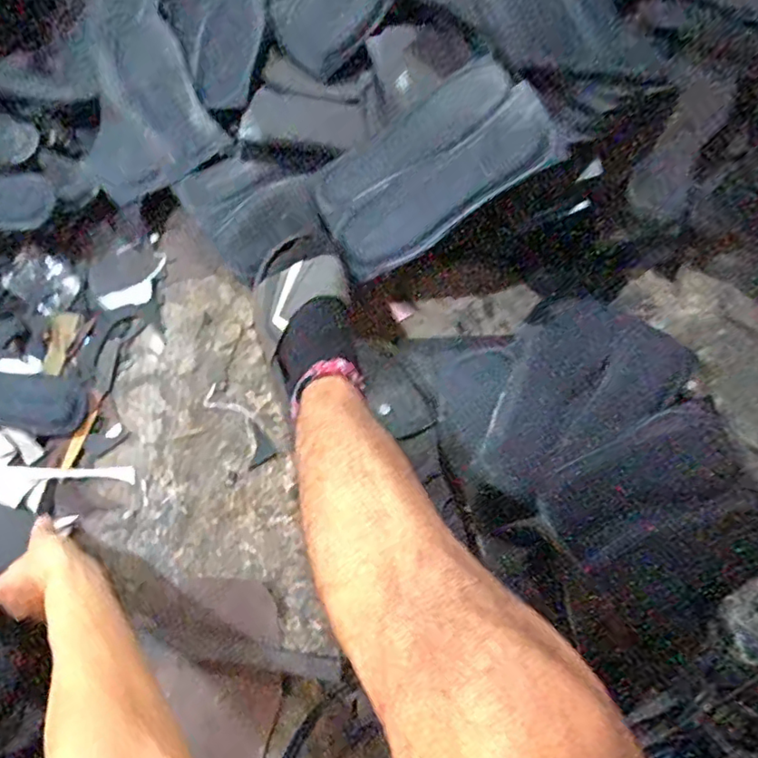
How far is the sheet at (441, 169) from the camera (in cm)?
62.6
